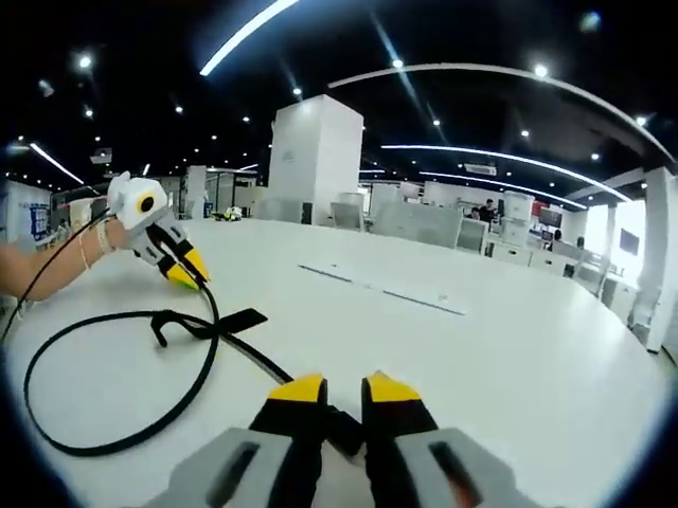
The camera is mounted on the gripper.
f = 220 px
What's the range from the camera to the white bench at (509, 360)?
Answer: ~16.1 centimeters
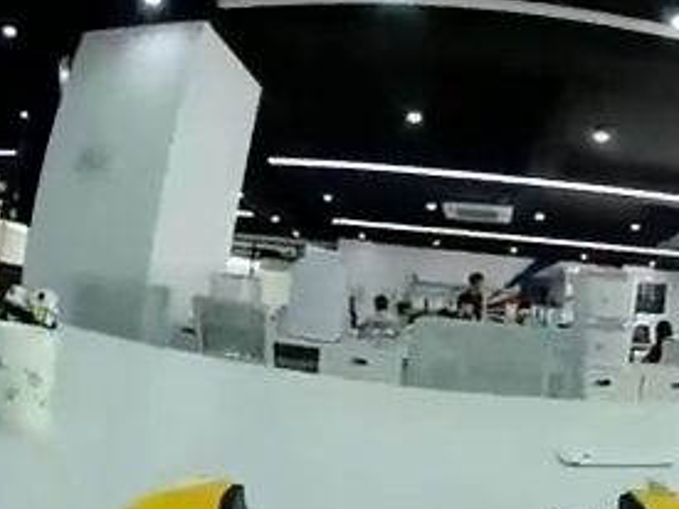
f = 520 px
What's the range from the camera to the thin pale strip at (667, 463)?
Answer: ~47.2 centimeters
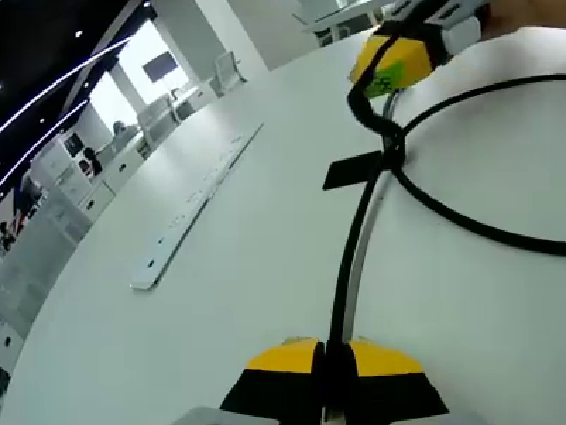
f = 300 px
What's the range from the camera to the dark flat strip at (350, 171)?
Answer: ~22.6 centimeters
